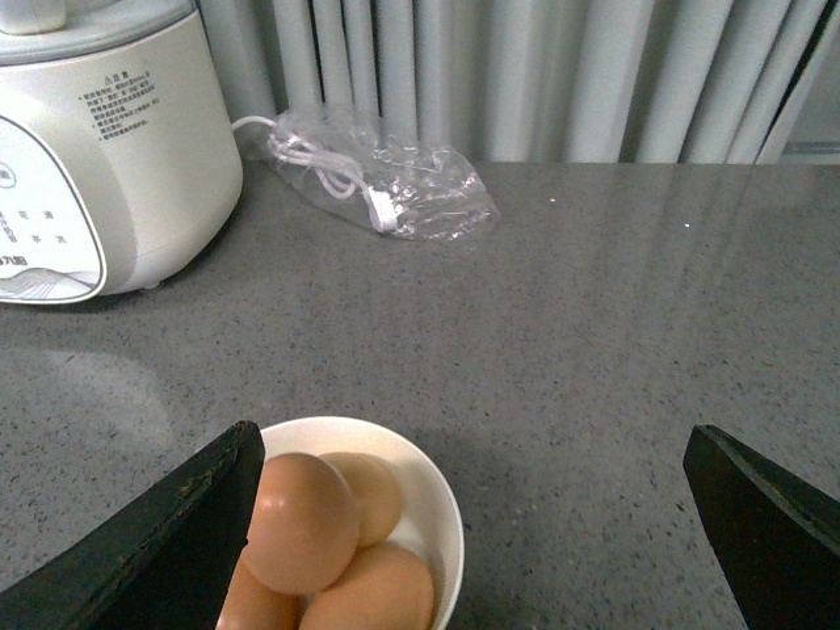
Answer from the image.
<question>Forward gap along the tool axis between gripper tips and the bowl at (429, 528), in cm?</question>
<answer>7.0cm.</answer>
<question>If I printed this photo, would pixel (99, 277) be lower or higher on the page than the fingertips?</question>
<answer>Higher.</answer>
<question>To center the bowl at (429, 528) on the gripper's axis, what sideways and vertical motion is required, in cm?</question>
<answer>Left 0.5cm, down 11.5cm.</answer>
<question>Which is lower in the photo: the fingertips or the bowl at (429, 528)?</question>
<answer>The bowl at (429, 528).</answer>
